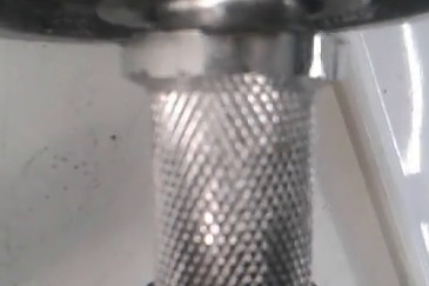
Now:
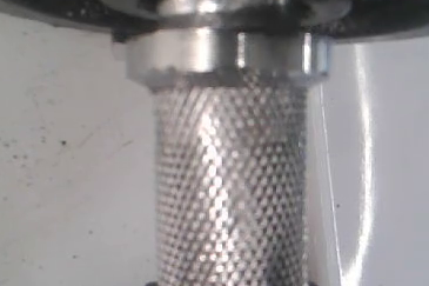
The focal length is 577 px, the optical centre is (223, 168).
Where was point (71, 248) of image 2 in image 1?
[151, 229]
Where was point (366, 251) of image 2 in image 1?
[418, 124]
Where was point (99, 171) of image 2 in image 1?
[153, 150]
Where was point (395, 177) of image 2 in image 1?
out of view
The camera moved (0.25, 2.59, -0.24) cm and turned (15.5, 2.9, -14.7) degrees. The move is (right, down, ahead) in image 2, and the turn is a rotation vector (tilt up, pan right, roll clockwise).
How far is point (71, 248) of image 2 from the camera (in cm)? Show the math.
Match in image 1: (151, 229)
Lens distortion: small
With the camera's turn undone = (151, 229) rotated by (-15.5, -2.9, 14.7) degrees = (81, 369)
Parallax in y = 369 - 248 = 121 px
Pixels from centre = 369 - 168 = 201 px
Depth = (focal length * move down - pixels from centre * move ahead) / parallax = (577 * 2.59 - 201 * (-0.24)) / 121 = (1494.43 - (-48.24)) / 121 = 1542.67 / 121 = 12.7 cm
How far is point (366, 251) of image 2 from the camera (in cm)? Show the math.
Match in image 1: (418, 124)
Lens distortion: small
With the camera's turn undone = (418, 124) rotated by (-15.5, -2.9, 14.7) degrees = (376, 328)
Parallax in y = 328 - 251 = 77 px
Pixels from centre = 328 - 168 = 160 px
Depth = (focal length * move down - pixels from centre * move ahead) / parallax = (577 * 2.59 - 160 * (-0.24)) / 77 = (1494.43 - (-38.4)) / 77 = 1532.83 / 77 = 19.9 cm
